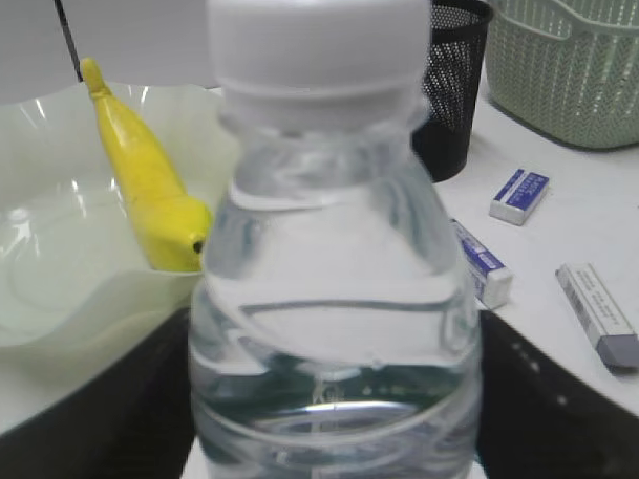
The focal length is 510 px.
Query: To spot the blue-and-white eraser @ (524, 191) near the beginning of an edge-to-edge sweep of the photo, should the sweep begin at the right or left edge?
Result: right
Query: If this photo were printed as a transparency, would the basket @ (572, 57) appear on the right or left when viewed face-down?
Result: left
